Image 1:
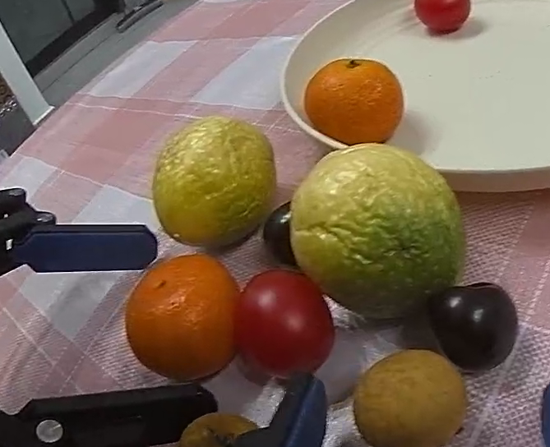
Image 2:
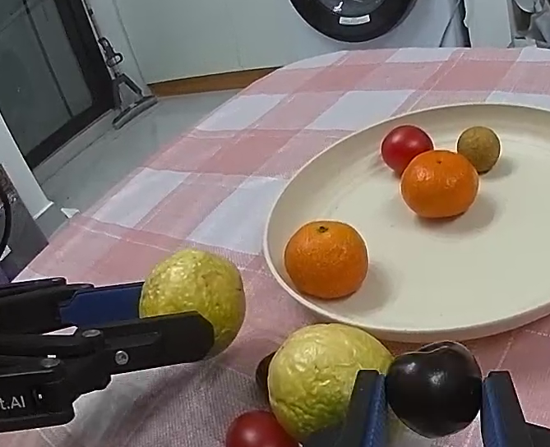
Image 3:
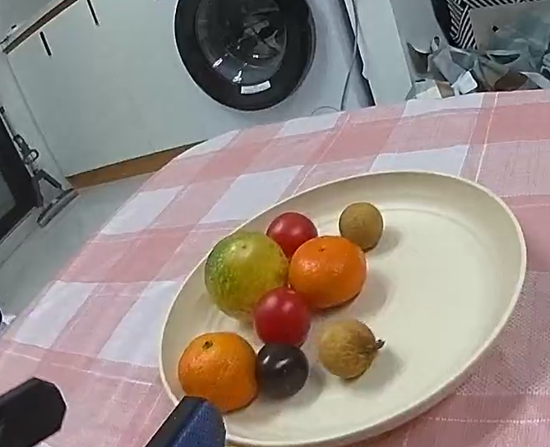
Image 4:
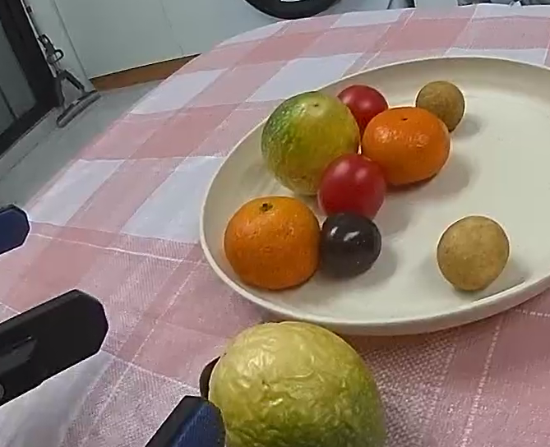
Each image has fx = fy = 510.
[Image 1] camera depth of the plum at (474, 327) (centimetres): 11.6
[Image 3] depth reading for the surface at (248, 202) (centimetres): 43.2
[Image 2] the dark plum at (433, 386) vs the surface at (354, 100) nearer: dark plum at (433, 386)
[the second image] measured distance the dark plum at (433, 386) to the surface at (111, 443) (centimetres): 18.8
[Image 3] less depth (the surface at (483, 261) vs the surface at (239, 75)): surface at (483, 261)
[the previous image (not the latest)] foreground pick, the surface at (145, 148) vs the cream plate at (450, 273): cream plate at (450, 273)
